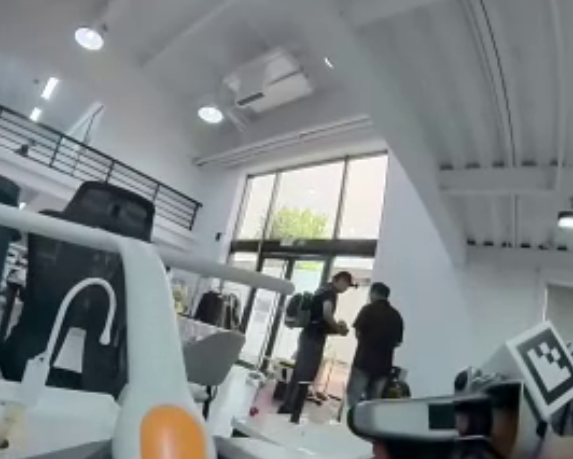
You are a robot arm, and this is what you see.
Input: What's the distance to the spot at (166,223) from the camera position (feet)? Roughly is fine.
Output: The camera is separated from the spot at (166,223) by 20 feet.
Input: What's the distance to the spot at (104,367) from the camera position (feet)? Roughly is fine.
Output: The camera is separated from the spot at (104,367) by 3 feet.
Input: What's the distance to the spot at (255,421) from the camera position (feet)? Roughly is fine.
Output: The camera is separated from the spot at (255,421) by 3 feet.
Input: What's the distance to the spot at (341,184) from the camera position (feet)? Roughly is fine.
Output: The camera is separated from the spot at (341,184) by 20 feet.
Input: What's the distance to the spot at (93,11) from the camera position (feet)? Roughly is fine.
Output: The camera is separated from the spot at (93,11) by 15 feet.
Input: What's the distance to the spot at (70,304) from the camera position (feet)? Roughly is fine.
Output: The camera is separated from the spot at (70,304) by 3 feet.
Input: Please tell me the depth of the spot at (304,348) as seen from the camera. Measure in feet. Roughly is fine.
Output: The camera's distance to the spot at (304,348) comes out to 11 feet.
